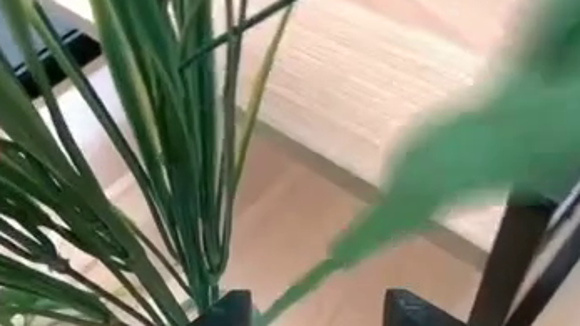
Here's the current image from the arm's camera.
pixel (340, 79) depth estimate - 21.5 centimetres
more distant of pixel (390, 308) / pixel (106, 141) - Pixel (106, 141)
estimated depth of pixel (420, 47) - 22.3 centimetres
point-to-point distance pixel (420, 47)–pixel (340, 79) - 3.6 centimetres
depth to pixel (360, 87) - 21.0 centimetres
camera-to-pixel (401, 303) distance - 9.3 centimetres
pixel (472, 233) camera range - 16.2 centimetres
